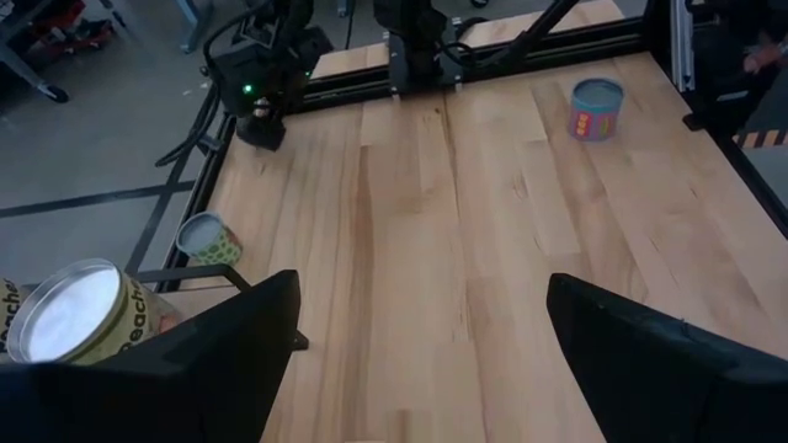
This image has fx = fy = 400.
- Which of the teal carrot can at (206, 240) or the blue can at (597, 92) sits with a smaller gap to the image's lower border?
- the teal carrot can
- Dragging both straight at the camera, does the blue can at (597, 92) reach it before the silver-topped can at (91, 313)?
- no
- If the teal carrot can at (206, 240) is going to bump into the blue can at (597, 92) by moving sideways, it has to move which way in the picture, right or left?
- right
- A person stands across from the camera looking straight at it. To that person, is the silver-topped can at (91, 313) on the right or left side of the blue can at (597, 92)?
- right
